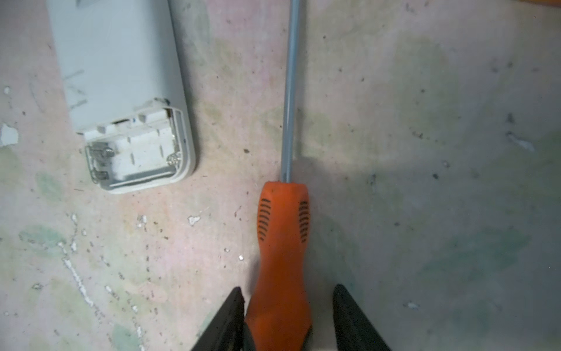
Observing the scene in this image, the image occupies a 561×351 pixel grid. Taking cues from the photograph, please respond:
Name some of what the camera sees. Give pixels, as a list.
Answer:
- orange screwdriver handle (282, 243)

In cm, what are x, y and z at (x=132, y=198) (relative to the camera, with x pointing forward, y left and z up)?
(11.0, 8.5, -0.8)

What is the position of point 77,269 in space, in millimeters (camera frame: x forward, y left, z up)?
(120, 126, -49)

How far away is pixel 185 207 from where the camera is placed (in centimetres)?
10.5

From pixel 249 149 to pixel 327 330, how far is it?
92 millimetres

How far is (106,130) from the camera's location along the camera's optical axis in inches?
3.75

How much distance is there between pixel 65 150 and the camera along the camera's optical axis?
4.51 inches

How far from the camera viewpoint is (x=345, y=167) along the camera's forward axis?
0.091m

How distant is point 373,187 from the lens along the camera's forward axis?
0.295ft

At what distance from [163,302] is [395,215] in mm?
131

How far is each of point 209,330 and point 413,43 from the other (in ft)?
0.429

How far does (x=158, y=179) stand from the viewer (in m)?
0.096

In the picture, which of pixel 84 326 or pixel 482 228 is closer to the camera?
pixel 482 228

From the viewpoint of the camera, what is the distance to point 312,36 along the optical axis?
89 millimetres

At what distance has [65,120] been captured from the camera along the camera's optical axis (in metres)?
0.113

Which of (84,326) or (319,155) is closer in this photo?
(319,155)

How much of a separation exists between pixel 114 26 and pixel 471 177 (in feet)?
0.540

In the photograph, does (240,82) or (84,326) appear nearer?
(240,82)
